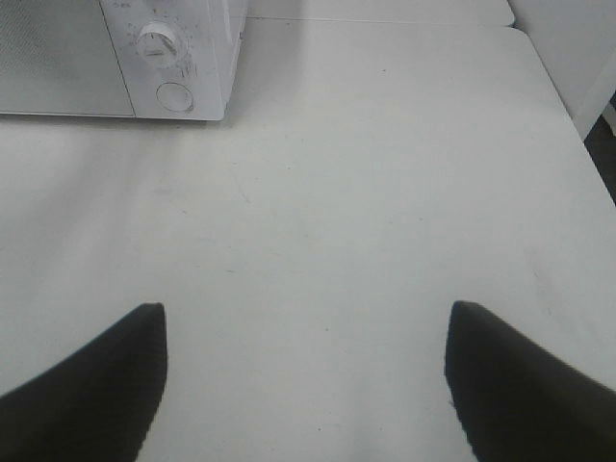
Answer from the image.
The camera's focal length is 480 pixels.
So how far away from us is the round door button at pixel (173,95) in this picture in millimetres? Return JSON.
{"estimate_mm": 490}
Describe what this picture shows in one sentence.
A mostly empty pale surface is seen from above, with the lower part of a grey appliance with a knob and a round button at the top left and two dark, blurry gripper fingers at the bottom.
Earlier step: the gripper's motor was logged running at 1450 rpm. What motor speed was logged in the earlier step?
1450 rpm
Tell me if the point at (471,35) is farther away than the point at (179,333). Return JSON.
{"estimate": true}
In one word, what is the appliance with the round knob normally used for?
Heating
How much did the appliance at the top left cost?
The photo can't tell us its price.
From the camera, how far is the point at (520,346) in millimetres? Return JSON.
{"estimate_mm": 94}
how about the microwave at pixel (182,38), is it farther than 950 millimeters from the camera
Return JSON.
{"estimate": false}
